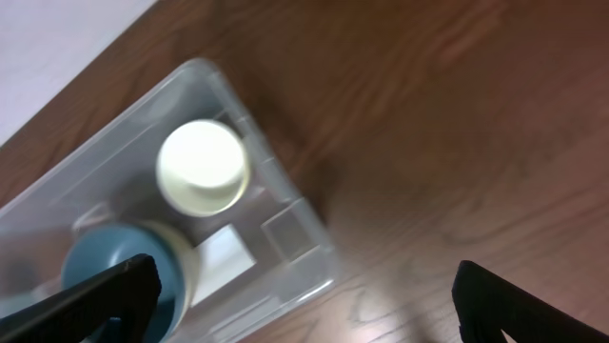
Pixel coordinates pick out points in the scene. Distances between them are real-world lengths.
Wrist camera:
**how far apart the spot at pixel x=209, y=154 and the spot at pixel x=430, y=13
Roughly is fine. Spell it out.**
Three hundred fifty millimetres.

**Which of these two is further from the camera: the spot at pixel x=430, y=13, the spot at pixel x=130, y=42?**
The spot at pixel x=130, y=42.

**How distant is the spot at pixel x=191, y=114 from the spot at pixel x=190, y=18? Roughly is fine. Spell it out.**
One hundred sixty millimetres.

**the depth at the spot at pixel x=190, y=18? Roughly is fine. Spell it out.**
Four hundred sixty-nine millimetres.

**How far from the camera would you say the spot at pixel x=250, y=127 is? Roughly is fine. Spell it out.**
Four hundred fifty-three millimetres.

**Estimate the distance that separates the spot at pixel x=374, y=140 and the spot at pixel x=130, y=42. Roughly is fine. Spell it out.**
Four hundred eleven millimetres.

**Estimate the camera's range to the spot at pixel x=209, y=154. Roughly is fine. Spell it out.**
Four hundred eight millimetres.

